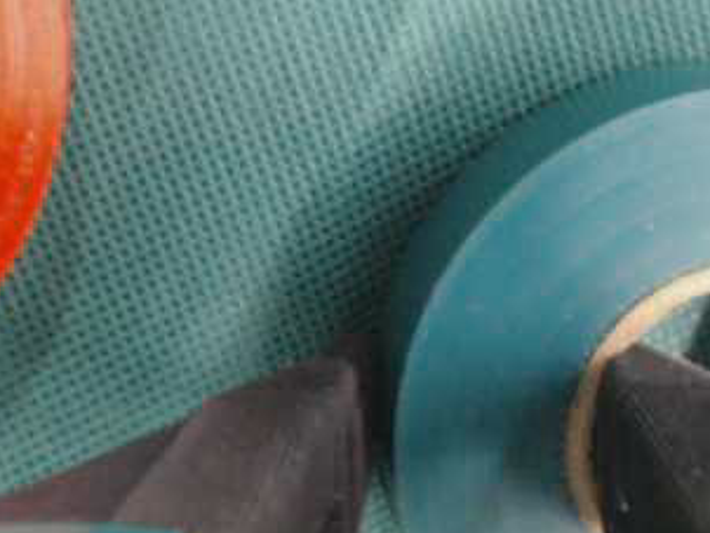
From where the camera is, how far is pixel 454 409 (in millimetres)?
146

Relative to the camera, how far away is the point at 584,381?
14.6 cm

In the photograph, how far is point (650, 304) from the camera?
0.145m

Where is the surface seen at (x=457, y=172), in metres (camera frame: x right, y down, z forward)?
(0.011, -0.010, 0.162)

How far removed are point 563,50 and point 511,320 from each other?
34 mm

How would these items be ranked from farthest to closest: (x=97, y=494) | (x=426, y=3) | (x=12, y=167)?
(x=426, y=3)
(x=12, y=167)
(x=97, y=494)

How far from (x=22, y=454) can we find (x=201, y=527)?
6.3 centimetres

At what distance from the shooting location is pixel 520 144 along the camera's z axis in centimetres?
15.0

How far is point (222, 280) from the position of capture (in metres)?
0.160

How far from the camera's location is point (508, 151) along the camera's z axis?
151 mm

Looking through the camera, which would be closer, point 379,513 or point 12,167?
point 12,167

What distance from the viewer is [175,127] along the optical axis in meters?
0.155

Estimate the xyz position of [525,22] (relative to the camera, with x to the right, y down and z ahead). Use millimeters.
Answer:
(18, -26, 159)

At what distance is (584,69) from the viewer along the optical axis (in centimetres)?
16.1

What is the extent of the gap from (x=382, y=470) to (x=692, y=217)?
45 millimetres

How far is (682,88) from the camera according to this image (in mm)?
142

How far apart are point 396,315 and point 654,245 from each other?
28 millimetres

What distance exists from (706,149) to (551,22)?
0.026 metres

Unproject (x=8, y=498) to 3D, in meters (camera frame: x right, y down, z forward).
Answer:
(-0.025, 0.017, 0.111)

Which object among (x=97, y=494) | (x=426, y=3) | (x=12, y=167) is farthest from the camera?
(x=426, y=3)

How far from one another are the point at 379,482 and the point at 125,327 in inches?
1.32

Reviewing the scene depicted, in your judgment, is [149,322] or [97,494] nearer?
[97,494]
